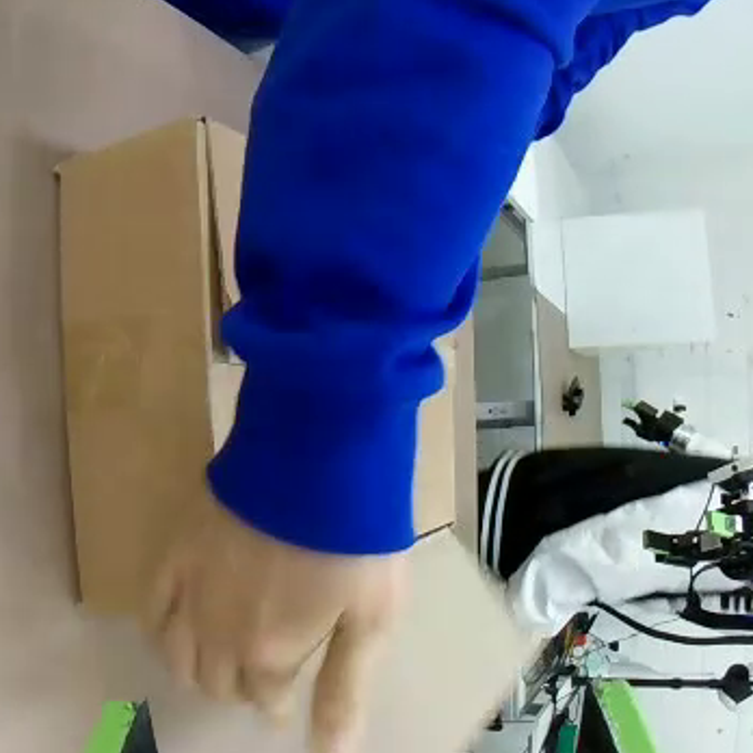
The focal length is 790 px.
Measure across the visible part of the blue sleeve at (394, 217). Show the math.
Actual size ≈ 9.3 cm
Edge pixels: (247, 163), (479, 248)
Apparent size = √((479 − 247)² + (248 − 163)²) = 247 px
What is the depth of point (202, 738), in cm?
51.9
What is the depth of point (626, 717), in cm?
12.3
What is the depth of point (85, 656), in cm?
42.7
